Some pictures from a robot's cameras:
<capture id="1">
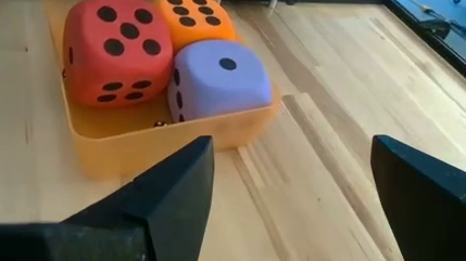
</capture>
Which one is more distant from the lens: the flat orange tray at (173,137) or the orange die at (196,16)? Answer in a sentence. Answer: The more distant is the orange die.
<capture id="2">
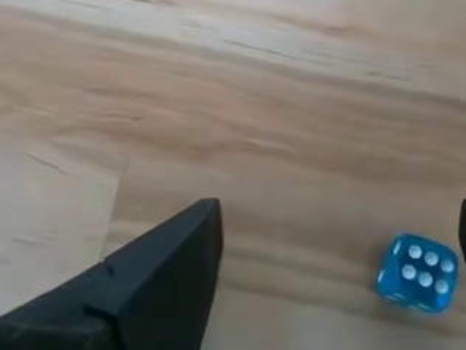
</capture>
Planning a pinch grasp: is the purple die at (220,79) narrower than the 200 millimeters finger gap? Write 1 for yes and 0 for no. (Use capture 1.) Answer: 1
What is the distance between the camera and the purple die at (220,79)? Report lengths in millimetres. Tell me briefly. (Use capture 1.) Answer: Close to 309 millimeters.
